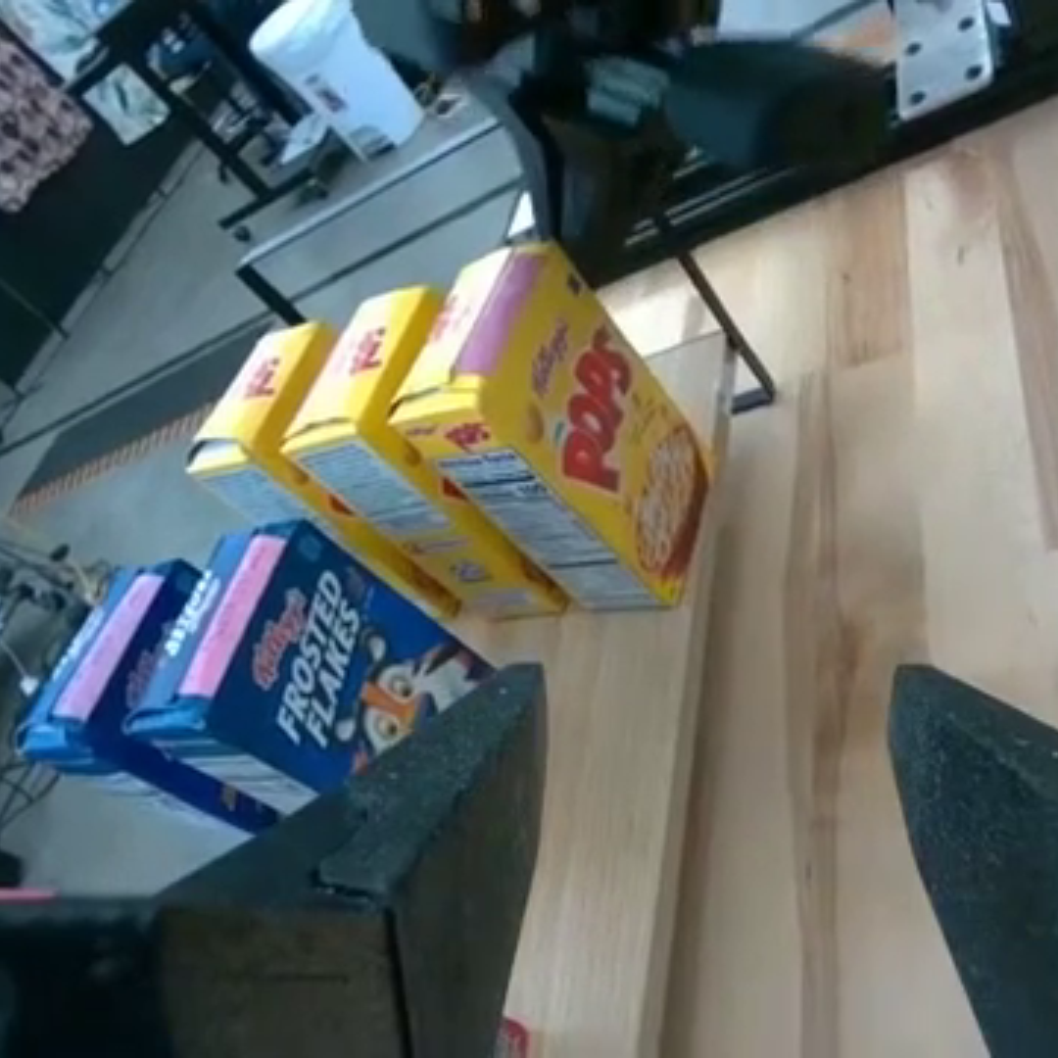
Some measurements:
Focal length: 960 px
longest extent of the yellow cereal box located at (539, 412) - 0.13 m
the yellow cereal box located at (539, 412)_width - 0.08 m
camera-to-blue cereal box located at (74, 739) distance - 0.30 m
